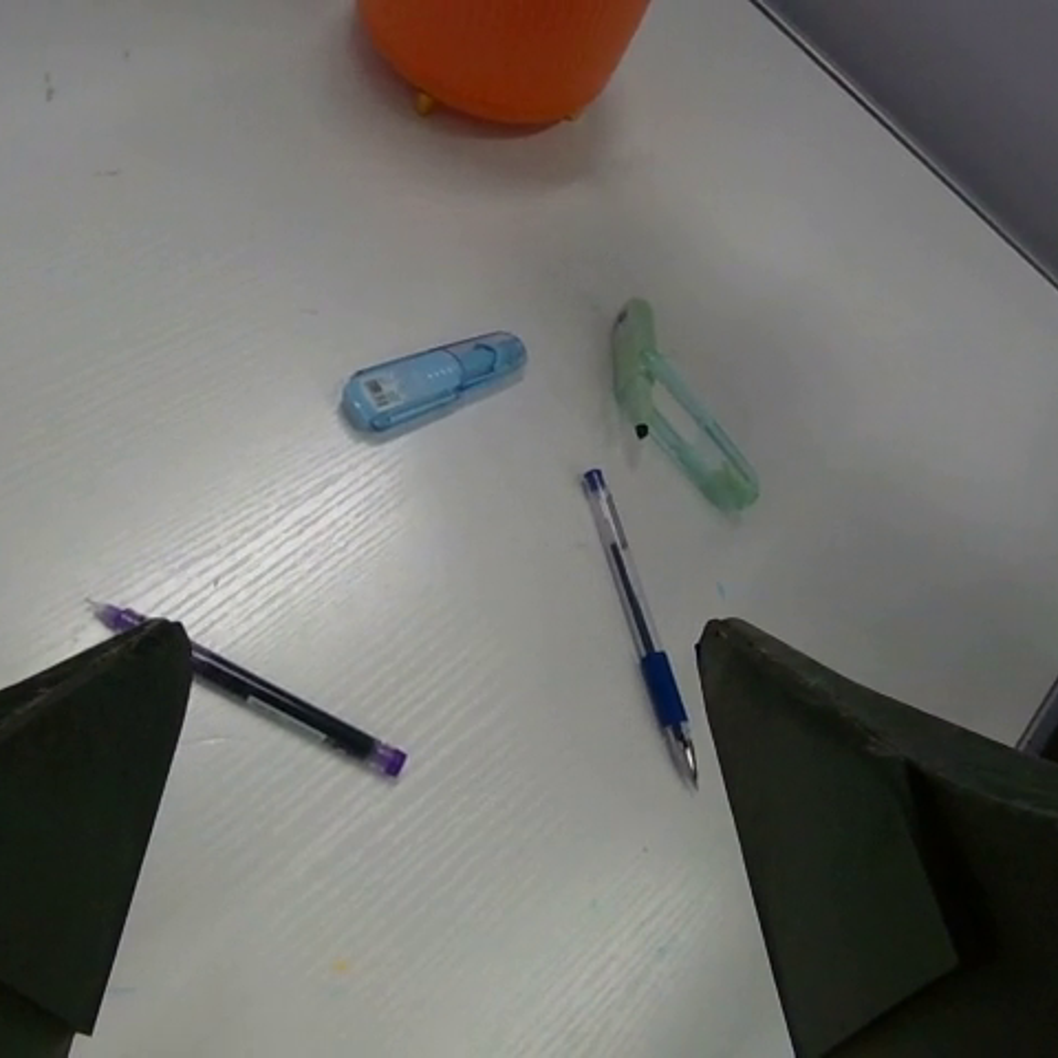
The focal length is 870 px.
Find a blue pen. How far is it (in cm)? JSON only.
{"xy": [640, 620], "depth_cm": 35.3}
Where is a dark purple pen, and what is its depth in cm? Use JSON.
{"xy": [285, 708], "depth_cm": 29.4}
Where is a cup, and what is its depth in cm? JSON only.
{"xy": [501, 49], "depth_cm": 39.8}
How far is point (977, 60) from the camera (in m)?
0.571
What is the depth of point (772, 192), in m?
0.505
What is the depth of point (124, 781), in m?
0.124
